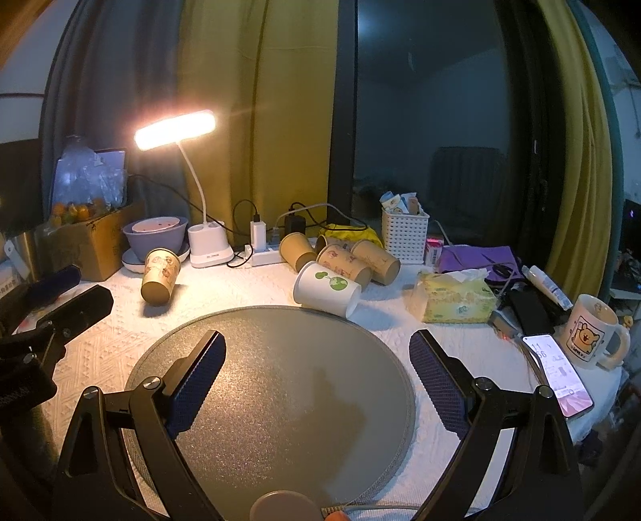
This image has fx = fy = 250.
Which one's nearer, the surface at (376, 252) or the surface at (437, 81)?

The surface at (376, 252) is the nearer one.

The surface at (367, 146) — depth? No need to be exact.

Looks like 0.61 m.

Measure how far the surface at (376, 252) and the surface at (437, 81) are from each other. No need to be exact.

~0.68 m

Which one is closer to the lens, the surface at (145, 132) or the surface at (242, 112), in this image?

The surface at (145, 132) is the nearer one.

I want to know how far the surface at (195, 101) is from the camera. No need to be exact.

Roughly 0.41 m.

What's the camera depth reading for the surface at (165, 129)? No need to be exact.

The camera is 0.33 m from the surface at (165, 129).

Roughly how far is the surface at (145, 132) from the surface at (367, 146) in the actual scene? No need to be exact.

Straight line: 0.54 m.

